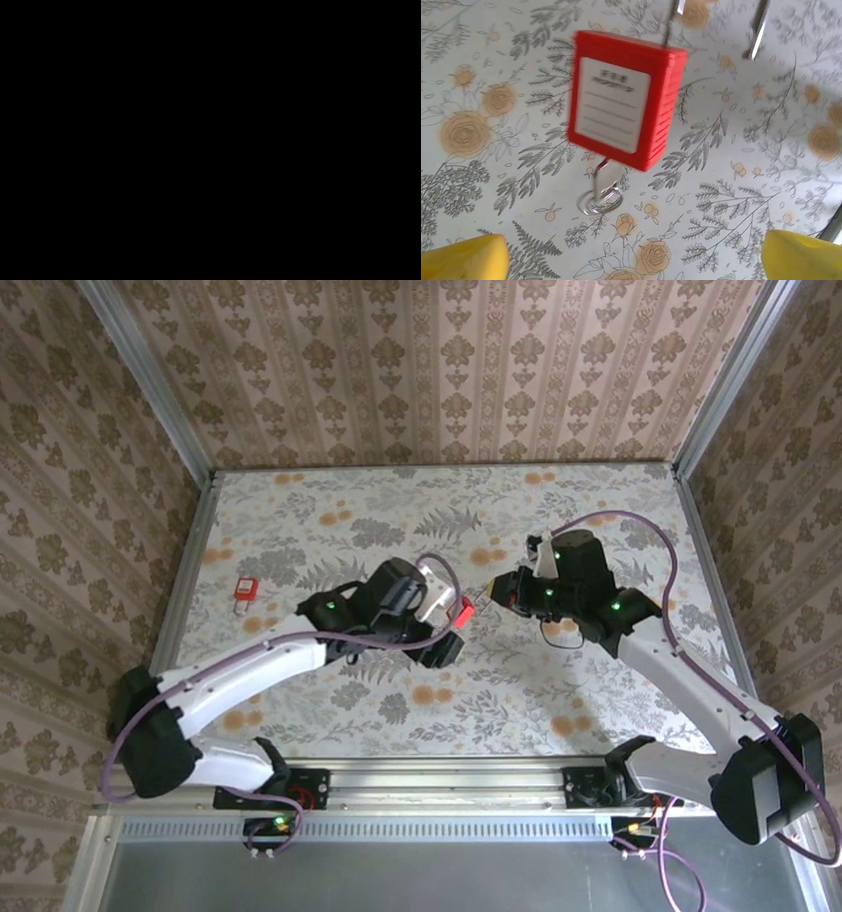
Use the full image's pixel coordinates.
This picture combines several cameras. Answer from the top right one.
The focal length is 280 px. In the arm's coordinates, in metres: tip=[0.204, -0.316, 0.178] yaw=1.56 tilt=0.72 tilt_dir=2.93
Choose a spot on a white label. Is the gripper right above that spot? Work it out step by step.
White label: at (613, 103)
Going straight down, the gripper lands at: (602, 228)
Offset right in the image ~ -0.008 m (measured in the arm's xy plane; from this camera angle, the point appears right of the landing spot)
Offset up in the image ~ 0.050 m
Image right, in the arm's axes = (cos(yaw), sin(yaw)) = (cos(1.56), sin(1.56)) = (0.011, 1.000)
Image up, in the arm's axes = (-sin(yaw), cos(yaw)) = (-1.000, 0.011)
Move = offset right * image right + offset up * image up = -0.008 * (0.011, 1.000) + 0.050 * (-1.000, 0.011) = (-0.050, -0.007) m
Target = tip + move = (0.204, -0.316) + (-0.050, -0.007) = (0.154, -0.323) m
Length of the move = sqrt((-0.050)**2 + (-0.007)**2) = 0.050 m
Lined up (within 0.02 m)? 0.050 >= 0.02, so no
